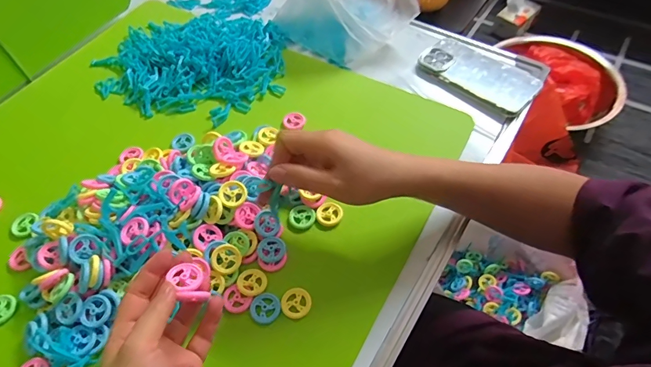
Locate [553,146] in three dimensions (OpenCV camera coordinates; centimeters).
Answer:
(52.4, -8.6, 91.2)

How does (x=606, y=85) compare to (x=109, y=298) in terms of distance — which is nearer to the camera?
(x=109, y=298)

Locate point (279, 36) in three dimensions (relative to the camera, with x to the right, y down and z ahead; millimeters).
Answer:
(-71, -226, 610)

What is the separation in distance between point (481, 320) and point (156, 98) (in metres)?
0.524

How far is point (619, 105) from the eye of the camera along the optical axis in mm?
1014

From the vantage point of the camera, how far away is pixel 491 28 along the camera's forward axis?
132.9cm

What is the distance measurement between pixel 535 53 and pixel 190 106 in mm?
1009

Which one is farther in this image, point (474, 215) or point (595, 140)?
point (595, 140)

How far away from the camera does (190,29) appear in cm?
60.7

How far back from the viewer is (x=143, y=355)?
0.275m

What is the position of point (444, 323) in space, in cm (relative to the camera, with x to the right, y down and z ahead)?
(15.3, 18.0, 51.2)

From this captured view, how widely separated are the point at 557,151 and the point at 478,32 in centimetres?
64.5

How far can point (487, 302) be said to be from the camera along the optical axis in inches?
27.37

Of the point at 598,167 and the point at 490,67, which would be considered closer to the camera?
the point at 490,67

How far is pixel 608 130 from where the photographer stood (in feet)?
3.565

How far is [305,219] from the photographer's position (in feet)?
1.466

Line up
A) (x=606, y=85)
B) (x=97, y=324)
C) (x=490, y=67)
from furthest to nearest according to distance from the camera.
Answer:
(x=606, y=85)
(x=490, y=67)
(x=97, y=324)

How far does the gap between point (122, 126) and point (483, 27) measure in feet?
4.097

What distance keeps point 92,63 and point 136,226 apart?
32.7 cm

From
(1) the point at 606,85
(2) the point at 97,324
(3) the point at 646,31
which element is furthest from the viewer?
(3) the point at 646,31

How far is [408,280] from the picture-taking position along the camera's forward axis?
0.416 m

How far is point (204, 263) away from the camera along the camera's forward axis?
399 mm

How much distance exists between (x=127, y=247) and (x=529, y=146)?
35.05 inches
